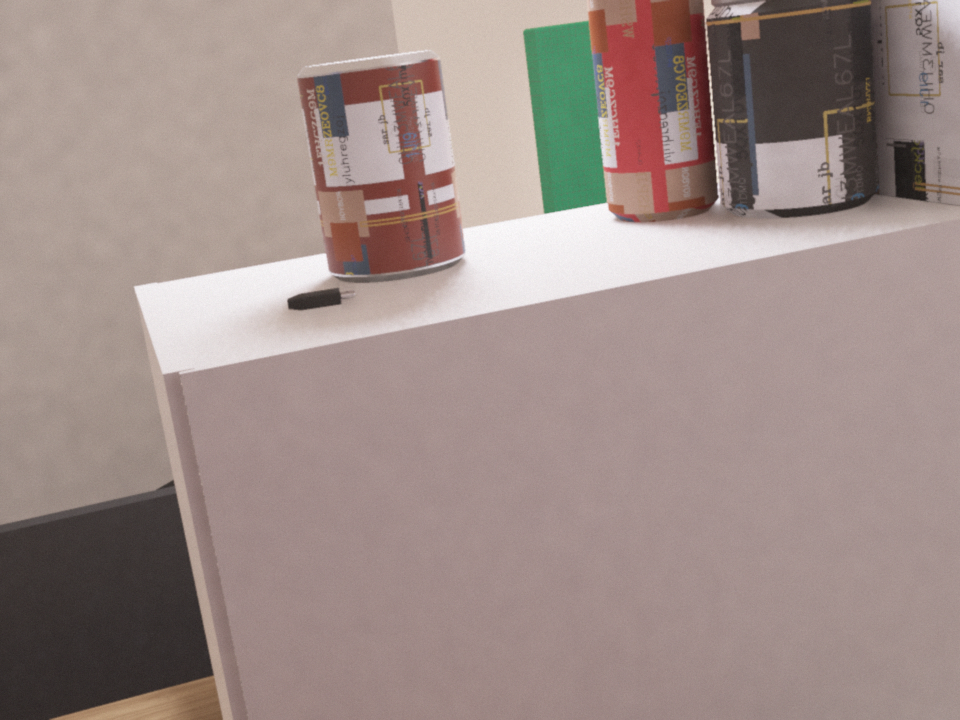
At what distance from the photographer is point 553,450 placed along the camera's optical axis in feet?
1.783

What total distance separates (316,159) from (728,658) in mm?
322

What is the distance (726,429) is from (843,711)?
17.5 centimetres

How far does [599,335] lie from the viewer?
53.9 centimetres

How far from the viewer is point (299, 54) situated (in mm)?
5018

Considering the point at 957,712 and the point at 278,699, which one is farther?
the point at 957,712

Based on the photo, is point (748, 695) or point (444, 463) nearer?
point (444, 463)

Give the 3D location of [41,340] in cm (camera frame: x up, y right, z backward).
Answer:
(6.1, -136.5, -378.6)

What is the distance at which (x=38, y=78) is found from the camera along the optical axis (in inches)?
148.60

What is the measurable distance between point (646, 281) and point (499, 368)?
0.077 m

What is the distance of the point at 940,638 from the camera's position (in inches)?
25.08

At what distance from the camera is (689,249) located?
598 mm

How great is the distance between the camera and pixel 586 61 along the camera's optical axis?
7.528ft

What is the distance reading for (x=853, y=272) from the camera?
1.882 feet

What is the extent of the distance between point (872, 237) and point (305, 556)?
30.0cm

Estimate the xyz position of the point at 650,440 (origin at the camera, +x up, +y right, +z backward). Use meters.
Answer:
(-0.037, 0.078, -0.558)

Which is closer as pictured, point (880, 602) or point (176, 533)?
point (880, 602)
